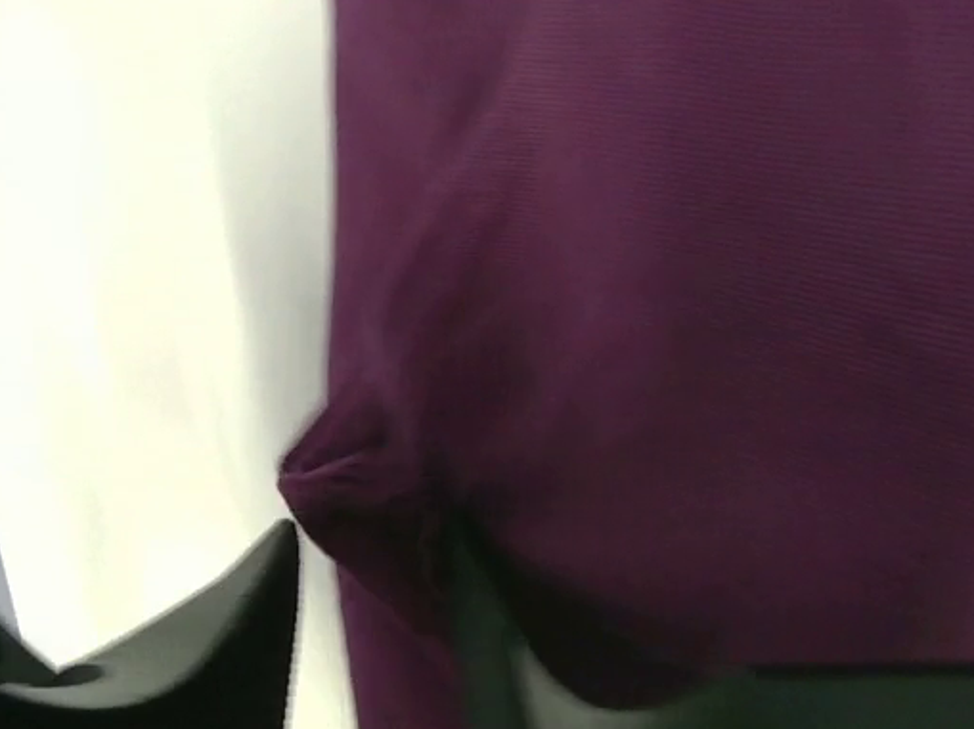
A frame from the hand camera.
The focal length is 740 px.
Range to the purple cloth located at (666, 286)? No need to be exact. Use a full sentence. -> The scene depth at the purple cloth is 11 cm.
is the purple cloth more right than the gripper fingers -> yes
